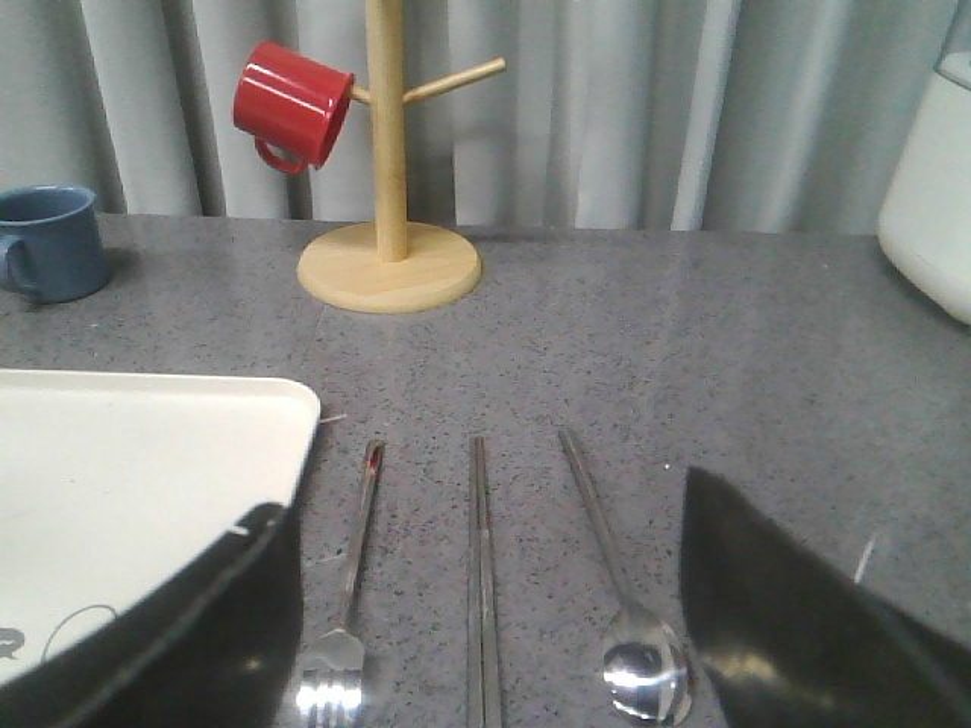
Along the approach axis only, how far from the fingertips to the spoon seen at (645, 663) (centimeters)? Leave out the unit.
15.3
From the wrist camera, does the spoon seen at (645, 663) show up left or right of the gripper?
right
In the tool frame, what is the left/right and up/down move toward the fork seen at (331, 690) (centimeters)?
left: 6.3; down: 16.3
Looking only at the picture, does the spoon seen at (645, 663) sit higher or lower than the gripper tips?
Lower.
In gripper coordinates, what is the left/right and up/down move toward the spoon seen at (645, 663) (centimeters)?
right: 6.5; down: 16.6
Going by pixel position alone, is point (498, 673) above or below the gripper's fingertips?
Below.
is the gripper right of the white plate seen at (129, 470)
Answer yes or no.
Yes.
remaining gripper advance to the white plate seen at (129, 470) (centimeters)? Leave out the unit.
25.5
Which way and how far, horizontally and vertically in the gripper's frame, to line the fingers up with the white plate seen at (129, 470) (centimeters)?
left: 19.3; down: 13.3
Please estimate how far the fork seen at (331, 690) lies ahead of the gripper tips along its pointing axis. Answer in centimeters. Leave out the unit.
13.4
